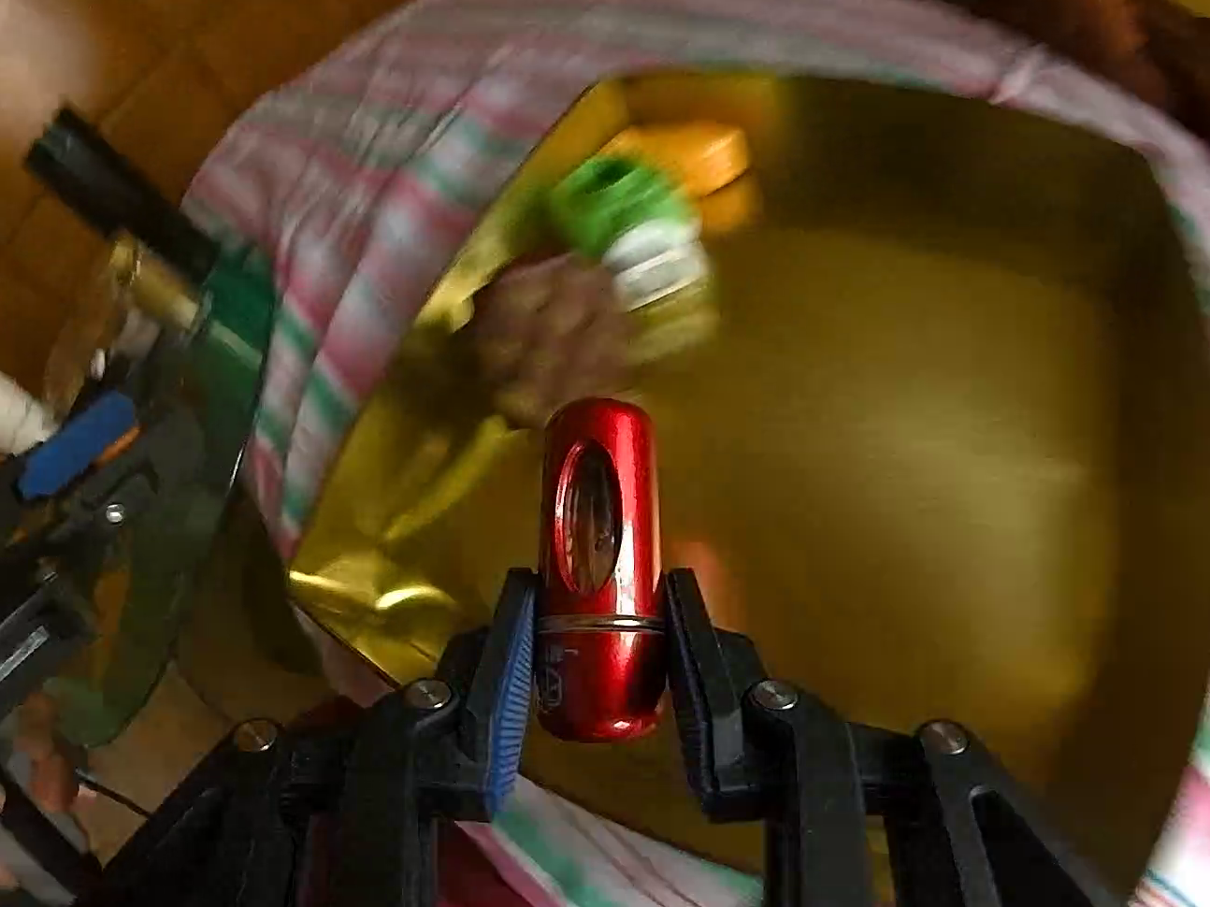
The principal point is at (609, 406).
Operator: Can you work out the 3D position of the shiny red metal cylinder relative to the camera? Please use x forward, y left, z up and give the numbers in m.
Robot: (0.105, 0.000, -0.038)
